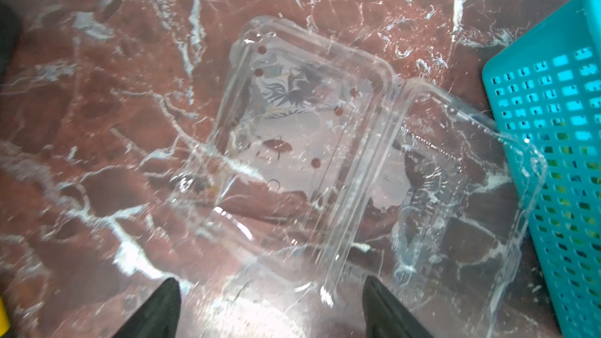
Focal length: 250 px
- Where is the teal basket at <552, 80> left-right relative to the gripper fingers, and how far? Roughly is fine. Don't use digits.
- right: twenty-two centimetres
- Is the gripper going to be short of the container at <347, 178> even after moving 20 centimetres in the direction it points?
- no
- What side-to-side motion aligns the claw with the container at <347, 178>? Roughly is fine. Don't use digits.
- right: seven centimetres
- In gripper-forward terms, how far away is the teal basket from the tips? Roughly is fine. Don't use digits.
- thirteen centimetres
